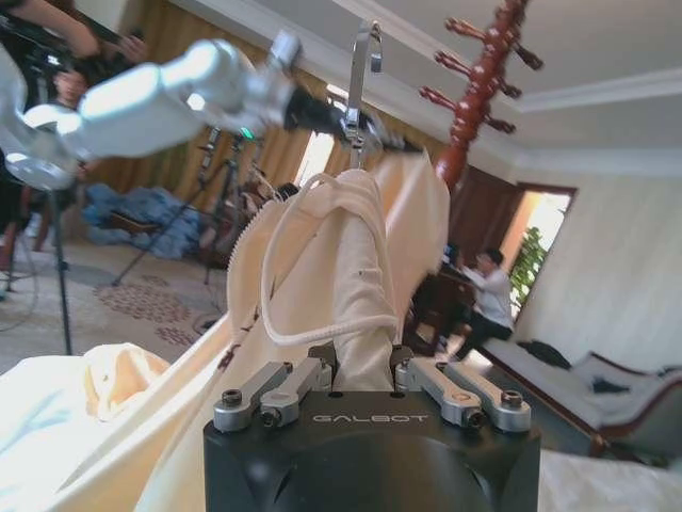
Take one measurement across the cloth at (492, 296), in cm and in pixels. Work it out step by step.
Real span: about 33.4 cm
Edges: (476, 302), (511, 290)
Span in the image = sqrt((511 - 476)^2 + (302 - 290)^2) = 37 px
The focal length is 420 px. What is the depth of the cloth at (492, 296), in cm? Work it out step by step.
Distance from the camera = focal length * real span / span in the image = 420 * 33.4 / 37 = 379.1 cm
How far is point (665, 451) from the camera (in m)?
2.710
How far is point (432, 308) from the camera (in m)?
3.950
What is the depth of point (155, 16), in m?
4.476
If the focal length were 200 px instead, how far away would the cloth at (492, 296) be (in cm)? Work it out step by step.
Distance from the camera = focal length * real span / span in the image = 200 * 33.4 / 37 = 180.5 cm
